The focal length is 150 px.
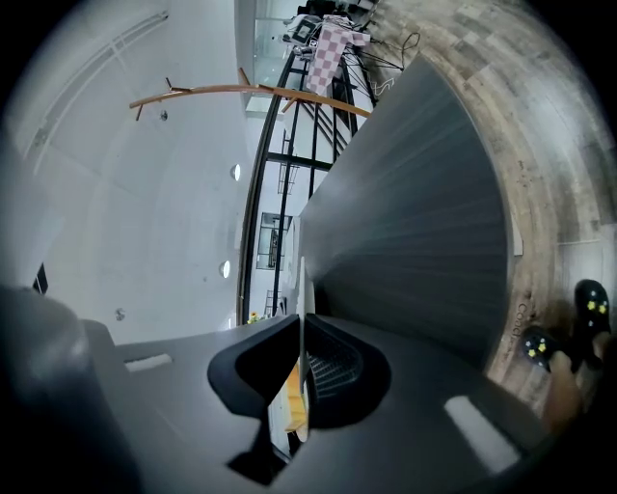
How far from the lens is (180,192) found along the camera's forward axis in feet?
9.21

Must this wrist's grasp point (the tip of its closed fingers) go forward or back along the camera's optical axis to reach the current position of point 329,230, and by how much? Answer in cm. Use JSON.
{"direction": "forward", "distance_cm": 6.2}

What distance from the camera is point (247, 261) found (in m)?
0.85

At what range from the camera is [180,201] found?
2871 mm

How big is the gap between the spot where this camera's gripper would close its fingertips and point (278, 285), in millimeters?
837

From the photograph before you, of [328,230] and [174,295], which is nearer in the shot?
[328,230]

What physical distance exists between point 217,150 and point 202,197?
142.4cm

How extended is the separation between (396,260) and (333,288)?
8.4cm

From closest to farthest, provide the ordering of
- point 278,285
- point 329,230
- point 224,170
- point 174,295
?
point 329,230 < point 278,285 < point 174,295 < point 224,170

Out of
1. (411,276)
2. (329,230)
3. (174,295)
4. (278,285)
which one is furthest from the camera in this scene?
(174,295)

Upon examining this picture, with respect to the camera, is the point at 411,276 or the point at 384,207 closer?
the point at 411,276

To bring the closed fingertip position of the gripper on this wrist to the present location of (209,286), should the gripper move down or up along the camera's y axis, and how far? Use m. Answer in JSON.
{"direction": "down", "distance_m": 1.316}

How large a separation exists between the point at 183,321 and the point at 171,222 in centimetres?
240.9

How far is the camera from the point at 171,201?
100.82 inches

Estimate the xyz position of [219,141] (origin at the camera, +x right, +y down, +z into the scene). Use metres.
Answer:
(-2.396, -2.905, 3.242)

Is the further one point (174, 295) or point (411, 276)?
point (174, 295)

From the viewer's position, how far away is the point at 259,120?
3426mm

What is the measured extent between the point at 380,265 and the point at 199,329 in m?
4.40

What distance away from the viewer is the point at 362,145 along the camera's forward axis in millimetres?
102

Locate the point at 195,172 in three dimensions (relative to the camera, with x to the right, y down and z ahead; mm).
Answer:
(-2896, -1922, 3091)

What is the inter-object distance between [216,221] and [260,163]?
461.7 cm

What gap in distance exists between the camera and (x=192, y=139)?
8.043ft

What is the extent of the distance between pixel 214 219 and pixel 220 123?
294.8cm

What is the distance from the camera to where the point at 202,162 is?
3225 mm

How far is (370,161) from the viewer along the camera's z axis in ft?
0.30

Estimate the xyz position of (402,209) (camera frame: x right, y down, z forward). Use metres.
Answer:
(0.049, -0.018, 0.064)

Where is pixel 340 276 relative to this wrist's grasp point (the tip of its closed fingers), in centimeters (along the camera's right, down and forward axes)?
(3.9, -2.5, 2.0)
